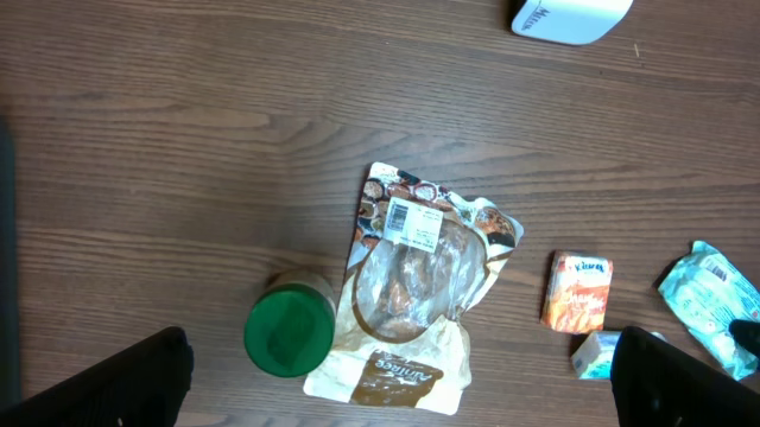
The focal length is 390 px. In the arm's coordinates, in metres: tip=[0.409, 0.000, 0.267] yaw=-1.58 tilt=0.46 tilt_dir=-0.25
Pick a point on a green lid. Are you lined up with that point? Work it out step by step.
Green lid: at (291, 318)
Where the gripper would land: (346, 245)
Gap right in the picture: about -0.042 m
Gap up in the picture: about -0.045 m
Picture right, in the arm's axes = (cos(yaw), sin(yaw)) = (cos(-1.58), sin(-1.58)) = (-0.009, -1.000)
Picture up, in the arm's axes = (-sin(yaw), cos(yaw)) = (1.000, -0.009)
Move = gap right * picture right + gap up * picture up = -0.042 * (-0.009, -1.000) + (-0.045) * (1.000, -0.009) = (-0.045, 0.042) m
Target = tip + move = (0.409, 0.000) + (-0.045, 0.042) = (0.364, 0.042) m
Distance to move = sqrt((-0.045)^2 + 0.042^2) = 0.062 m
Lined up (within 0.02 m)? 0.062 >= 0.02, so no
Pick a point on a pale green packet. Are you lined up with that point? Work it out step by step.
Pale green packet: at (710, 297)
Where the gripper would land: (346, 245)
Gap right in the picture: about 0.362 m
Gap up in the picture: about -0.049 m
Picture right, in the arm's axes = (cos(yaw), sin(yaw)) = (cos(-1.58), sin(-1.58)) = (-0.009, -1.000)
Picture up, in the arm's axes = (-sin(yaw), cos(yaw)) = (1.000, -0.009)
Move = gap right * picture right + gap up * picture up = 0.362 * (-0.009, -1.000) + (-0.049) * (1.000, -0.009) = (-0.052, -0.362) m
Target = tip + move = (0.409, 0.000) + (-0.052, -0.362) = (0.357, -0.362) m
Distance to move = sqrt((-0.052)^2 + (-0.362)^2) = 0.366 m
Lined up (within 0.02 m)? 0.366 >= 0.02, so no
